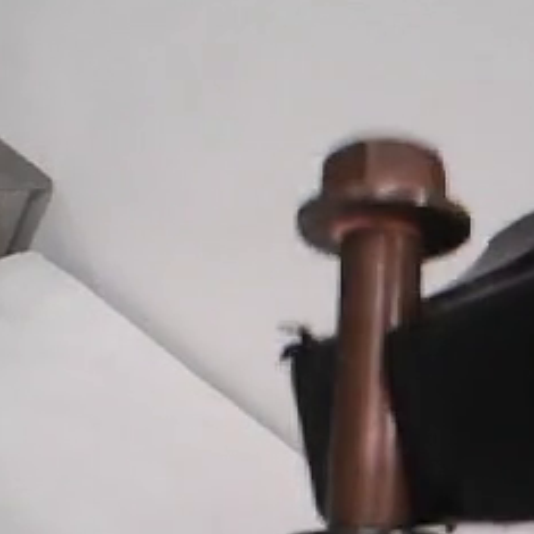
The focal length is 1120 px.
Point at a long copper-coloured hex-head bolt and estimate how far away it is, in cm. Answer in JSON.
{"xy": [385, 214], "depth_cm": 12.7}
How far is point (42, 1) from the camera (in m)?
0.85
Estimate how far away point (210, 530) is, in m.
0.70
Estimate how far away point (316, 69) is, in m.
0.76
